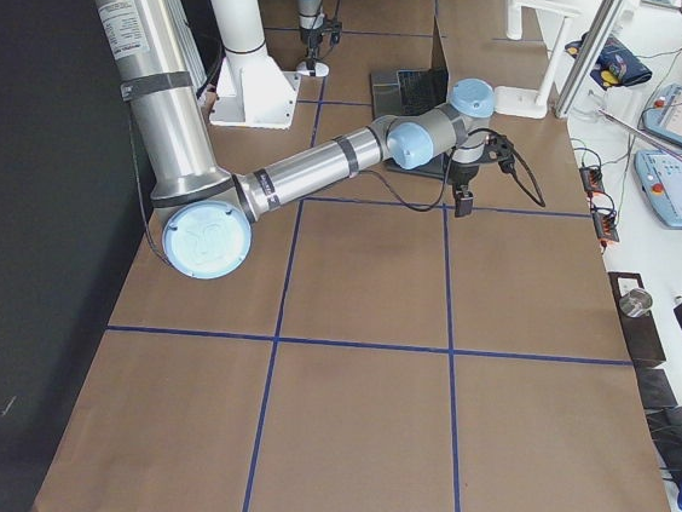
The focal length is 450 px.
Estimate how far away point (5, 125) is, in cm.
78.9
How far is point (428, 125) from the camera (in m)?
0.747
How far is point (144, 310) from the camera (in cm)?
106.1
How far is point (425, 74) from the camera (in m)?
1.565
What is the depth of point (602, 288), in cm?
109.5
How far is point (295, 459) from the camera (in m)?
0.887
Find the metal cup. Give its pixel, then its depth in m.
(637, 301), 1.088 m
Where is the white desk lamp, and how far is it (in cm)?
(509, 102), 145.0 cm
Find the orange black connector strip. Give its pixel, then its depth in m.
(606, 223), 1.284 m
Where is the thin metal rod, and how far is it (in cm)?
(649, 137), 151.5 cm
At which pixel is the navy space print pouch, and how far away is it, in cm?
(613, 67), 173.7 cm
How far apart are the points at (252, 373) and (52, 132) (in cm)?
65.3
